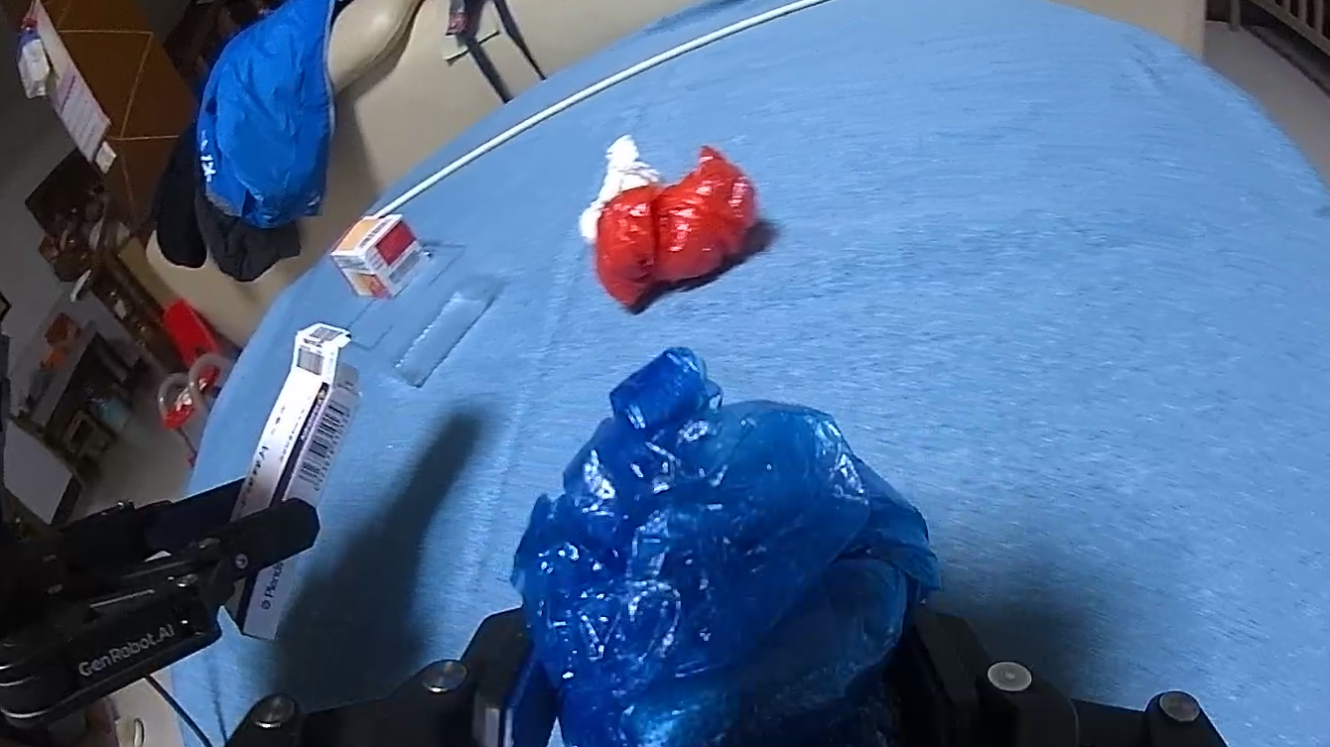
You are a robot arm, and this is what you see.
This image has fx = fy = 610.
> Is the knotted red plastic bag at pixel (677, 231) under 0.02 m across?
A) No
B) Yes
A) No
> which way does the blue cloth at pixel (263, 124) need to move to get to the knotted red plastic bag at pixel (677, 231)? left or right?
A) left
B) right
B) right
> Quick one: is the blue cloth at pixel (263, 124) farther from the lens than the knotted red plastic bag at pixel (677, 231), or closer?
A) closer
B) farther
B) farther
